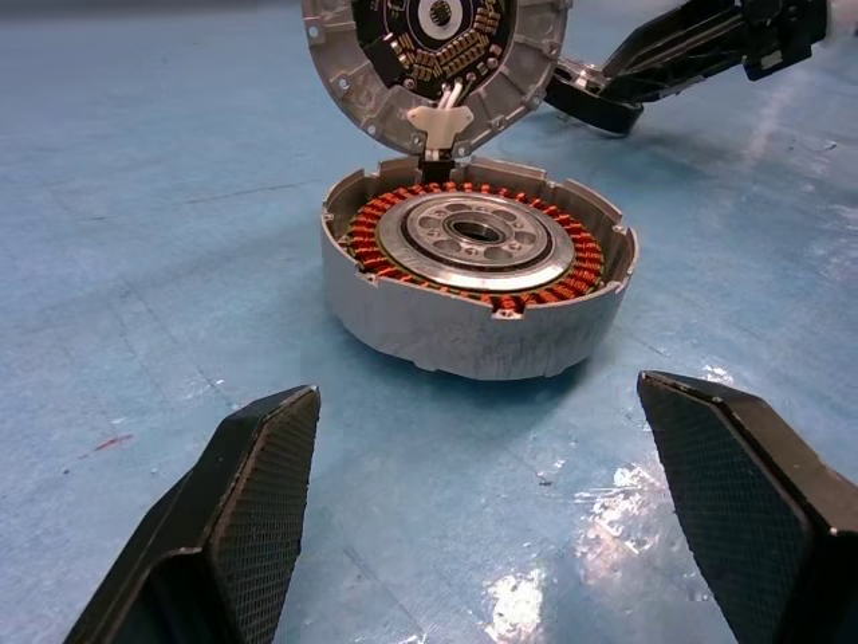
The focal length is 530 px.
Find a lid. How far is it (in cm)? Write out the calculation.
Pixel: (433, 77)
Opposite edges: (322, 79), (550, 79)
Apparent span = 550 − 322 = 228 px
Actual span ≈ 7.6 cm
Distance = focal length × actual span ÷ apparent span = 530 × 7.6 ÷ 228 = 17.7 cm
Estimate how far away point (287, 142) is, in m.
0.25
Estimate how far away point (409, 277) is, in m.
0.14
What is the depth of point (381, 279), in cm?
12.1
